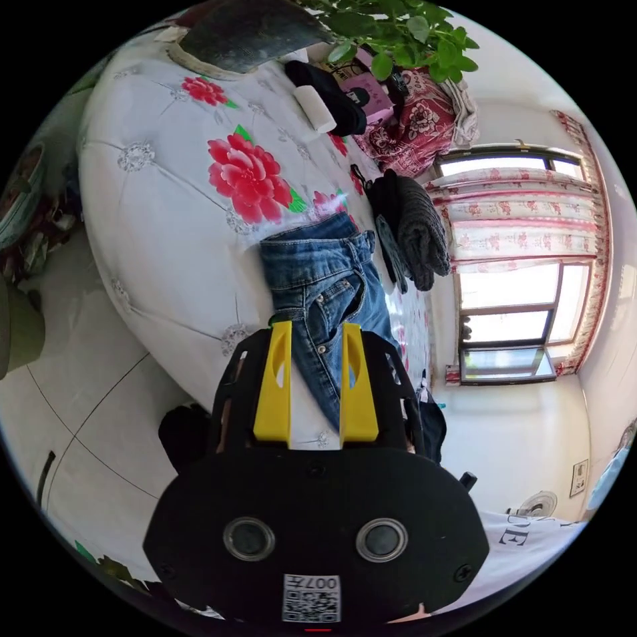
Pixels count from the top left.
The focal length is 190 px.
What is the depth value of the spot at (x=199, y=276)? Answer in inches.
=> About 5.3 inches
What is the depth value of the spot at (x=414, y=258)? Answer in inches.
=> About 22.1 inches
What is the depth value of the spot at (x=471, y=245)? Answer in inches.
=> About 56.3 inches
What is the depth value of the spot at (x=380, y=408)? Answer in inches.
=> About 2.7 inches
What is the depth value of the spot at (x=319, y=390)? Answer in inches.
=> About 8.6 inches
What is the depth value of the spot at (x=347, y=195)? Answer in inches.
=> About 15.7 inches
